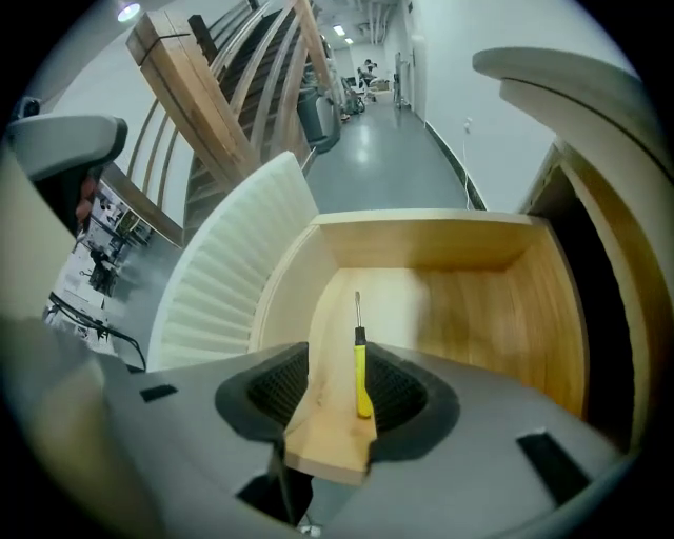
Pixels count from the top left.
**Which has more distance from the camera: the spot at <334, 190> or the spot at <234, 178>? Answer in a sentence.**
The spot at <334, 190> lies farther out.

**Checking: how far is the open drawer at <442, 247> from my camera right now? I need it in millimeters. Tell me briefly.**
Roughly 163 mm.

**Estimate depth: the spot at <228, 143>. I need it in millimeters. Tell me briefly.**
Around 429 mm.

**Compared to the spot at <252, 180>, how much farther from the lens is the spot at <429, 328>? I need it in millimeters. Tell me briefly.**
70 mm behind.

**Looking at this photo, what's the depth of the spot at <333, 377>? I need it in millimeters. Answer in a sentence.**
I'd estimate 176 mm.

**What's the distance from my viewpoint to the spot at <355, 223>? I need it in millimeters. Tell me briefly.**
155 mm, roughly.

